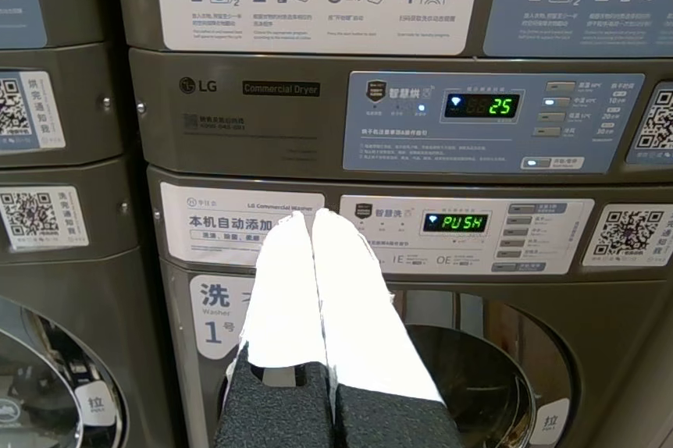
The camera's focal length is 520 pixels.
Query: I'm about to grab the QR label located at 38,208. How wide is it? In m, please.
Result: 0.095 m
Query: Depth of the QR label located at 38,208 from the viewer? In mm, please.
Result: 624 mm
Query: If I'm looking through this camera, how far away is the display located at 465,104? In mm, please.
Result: 505 mm
